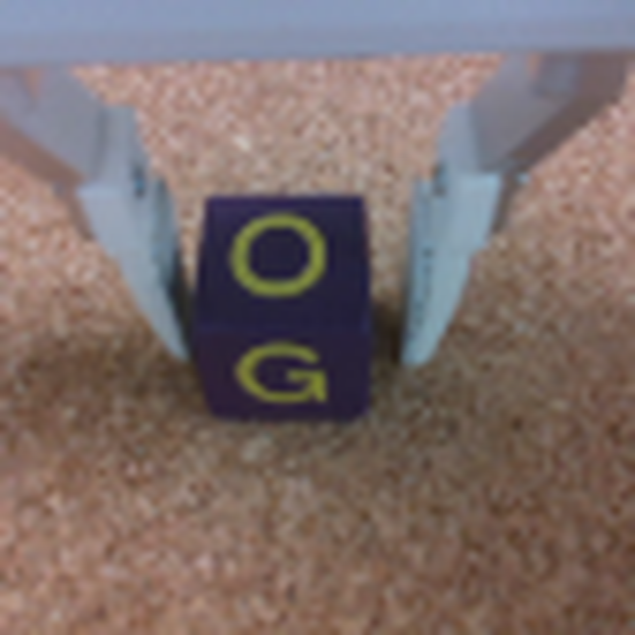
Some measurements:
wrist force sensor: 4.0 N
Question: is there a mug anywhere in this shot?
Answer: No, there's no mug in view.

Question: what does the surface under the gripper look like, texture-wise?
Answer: speckled brown, cork-like

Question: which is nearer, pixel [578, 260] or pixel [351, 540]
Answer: pixel [351, 540]

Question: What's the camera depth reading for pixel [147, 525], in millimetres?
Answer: 163

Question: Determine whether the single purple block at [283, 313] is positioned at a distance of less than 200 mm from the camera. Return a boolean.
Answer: true

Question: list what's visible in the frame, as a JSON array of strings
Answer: ["dark purple block", "gripper fingers", "speckled brown surface"]

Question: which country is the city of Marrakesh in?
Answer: Morocco

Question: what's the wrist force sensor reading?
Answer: The wrist force sensor reads 4.0 N.

